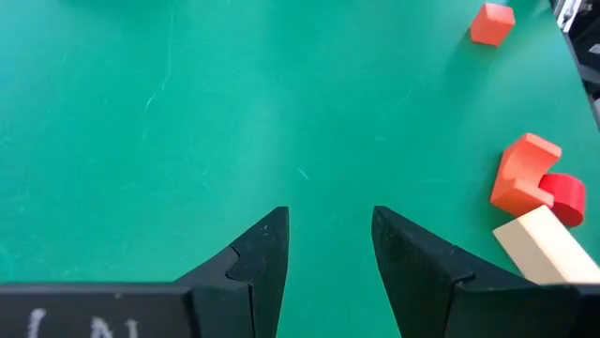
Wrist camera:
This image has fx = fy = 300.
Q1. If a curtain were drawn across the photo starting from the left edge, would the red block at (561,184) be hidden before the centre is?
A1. no

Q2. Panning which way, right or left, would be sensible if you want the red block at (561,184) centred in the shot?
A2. right

